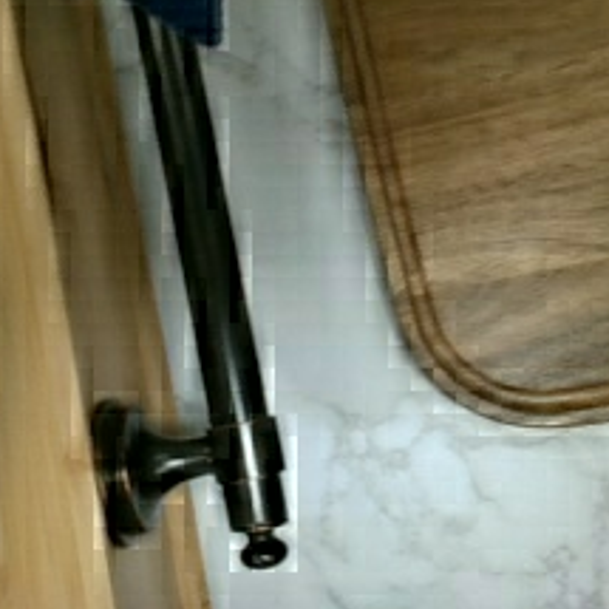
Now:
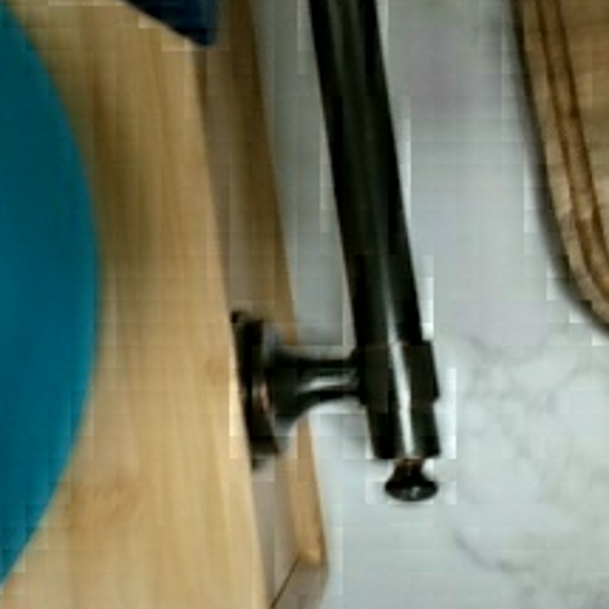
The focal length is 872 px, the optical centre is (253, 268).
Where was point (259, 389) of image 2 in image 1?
[121, 473]
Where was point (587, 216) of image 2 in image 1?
[419, 293]
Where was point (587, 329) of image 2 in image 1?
[430, 393]
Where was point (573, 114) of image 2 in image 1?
[401, 204]
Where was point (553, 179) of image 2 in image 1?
[388, 262]
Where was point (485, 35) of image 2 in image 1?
[327, 136]
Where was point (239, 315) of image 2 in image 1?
[105, 405]
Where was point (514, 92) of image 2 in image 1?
[354, 185]
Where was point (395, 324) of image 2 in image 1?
[242, 403]
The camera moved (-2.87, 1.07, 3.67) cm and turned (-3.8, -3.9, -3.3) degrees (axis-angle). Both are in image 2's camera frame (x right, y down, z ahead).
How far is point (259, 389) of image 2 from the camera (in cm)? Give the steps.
Same point in image 1: (121, 473)
Lens distortion: small
Corrected for the turn = (121, 473) rotated by (3.8, 3.9, 3.3) degrees = (173, 405)
Disparity in x = 173 - 259 = -86 px
Pixels from centre = 173 - 253 = -80 px
Depth = (focal length × move right - pixels from centre × move ahead) / disparity = (872 × (-2.87) - (-80) × 3.67) / (-86) = (-2502.64 - (-293.6)) / (-86) = -2209.04 / (-86) = 25.7 cm
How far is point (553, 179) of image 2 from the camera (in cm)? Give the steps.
Same point in image 1: (388, 262)
Lens distortion: small
Corrected for the turn = (388, 262) rotated by (3.8, 3.9, 3.3) degrees = (452, 213)
Disparity in x = 452 - 553 = -101 px
Pixels from centre = 452 - 253 = 199 px
Depth = (focal length × move right - pixels from centre × move ahead) / disparity = (872 × (-2.87) - 199 × 3.67) / (-101) = (-2502.64 - 730.33) / (-101) = -3232.97 / (-101) = 32.0 cm
